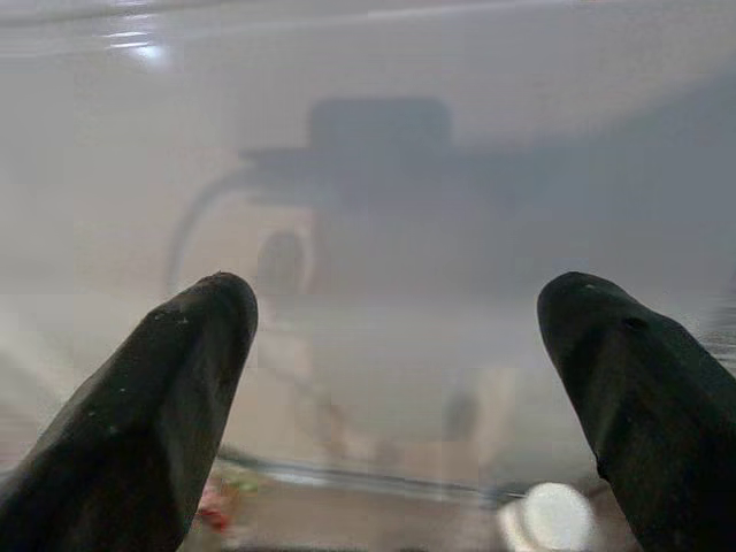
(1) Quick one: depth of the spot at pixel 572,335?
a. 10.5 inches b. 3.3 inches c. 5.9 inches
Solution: b. 3.3 inches
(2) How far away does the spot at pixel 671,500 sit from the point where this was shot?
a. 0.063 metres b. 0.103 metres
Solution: a. 0.063 metres
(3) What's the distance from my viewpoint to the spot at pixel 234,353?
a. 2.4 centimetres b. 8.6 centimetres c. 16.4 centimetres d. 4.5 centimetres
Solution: b. 8.6 centimetres
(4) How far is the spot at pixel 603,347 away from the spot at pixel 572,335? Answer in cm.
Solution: 0.9 centimetres
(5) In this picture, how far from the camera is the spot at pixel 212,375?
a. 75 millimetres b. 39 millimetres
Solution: a. 75 millimetres
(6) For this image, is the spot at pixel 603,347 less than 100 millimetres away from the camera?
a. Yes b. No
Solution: a. Yes
